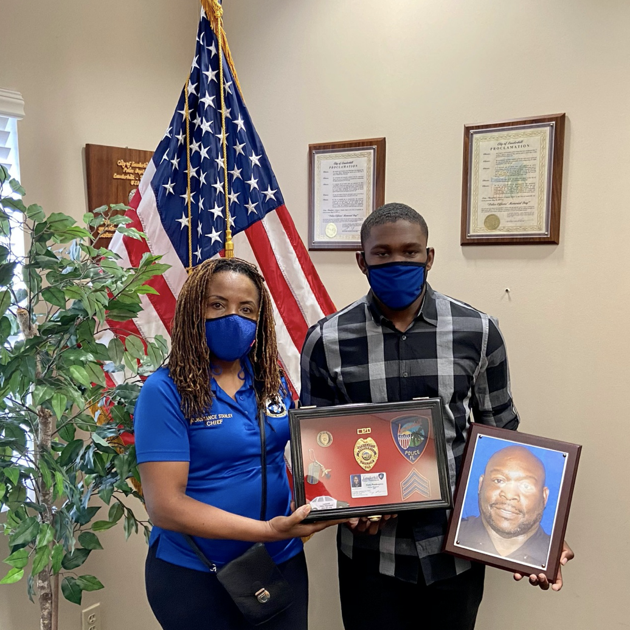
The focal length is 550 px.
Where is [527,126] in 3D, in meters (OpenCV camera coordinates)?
(0.69, -0.61, 1.79)

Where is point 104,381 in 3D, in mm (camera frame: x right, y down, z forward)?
(-467, 147, 1218)

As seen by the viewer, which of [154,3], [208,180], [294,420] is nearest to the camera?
[294,420]

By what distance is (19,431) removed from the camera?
1.26 m

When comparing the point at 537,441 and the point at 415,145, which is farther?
the point at 415,145

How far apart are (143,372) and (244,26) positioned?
5.10 feet

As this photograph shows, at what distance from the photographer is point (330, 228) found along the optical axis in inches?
84.4

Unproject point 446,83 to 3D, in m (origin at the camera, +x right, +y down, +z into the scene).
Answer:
(0.45, -0.80, 1.91)

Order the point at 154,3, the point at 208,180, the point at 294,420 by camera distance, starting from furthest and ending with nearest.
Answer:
the point at 154,3 → the point at 208,180 → the point at 294,420

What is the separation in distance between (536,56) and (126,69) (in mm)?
1417

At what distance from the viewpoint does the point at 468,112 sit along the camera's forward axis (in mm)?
1881

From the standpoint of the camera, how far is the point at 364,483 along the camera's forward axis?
117cm

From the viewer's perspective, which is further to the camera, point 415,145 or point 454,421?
point 415,145

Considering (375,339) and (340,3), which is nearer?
(375,339)

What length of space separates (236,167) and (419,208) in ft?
2.19

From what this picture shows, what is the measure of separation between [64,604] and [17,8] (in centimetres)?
195

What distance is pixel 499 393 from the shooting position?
4.58ft

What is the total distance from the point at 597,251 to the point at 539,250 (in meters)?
0.17

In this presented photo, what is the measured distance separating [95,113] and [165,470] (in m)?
1.36

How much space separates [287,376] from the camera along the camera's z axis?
6.02 feet

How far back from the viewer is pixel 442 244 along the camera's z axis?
1.96 meters

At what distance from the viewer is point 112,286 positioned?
133 cm

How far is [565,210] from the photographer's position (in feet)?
5.81
